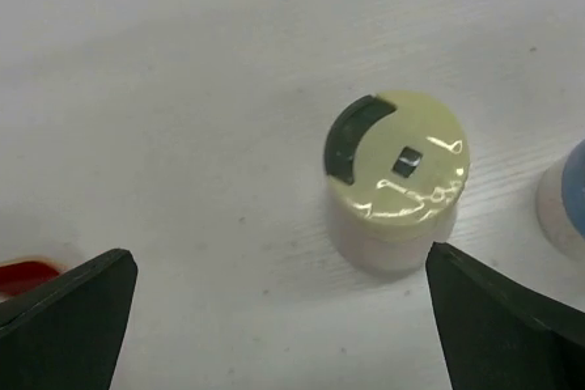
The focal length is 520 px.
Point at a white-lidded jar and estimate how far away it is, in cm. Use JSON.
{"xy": [397, 148], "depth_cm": 16.6}
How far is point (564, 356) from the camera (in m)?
0.072
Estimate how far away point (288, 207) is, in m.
0.278
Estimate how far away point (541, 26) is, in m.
0.279
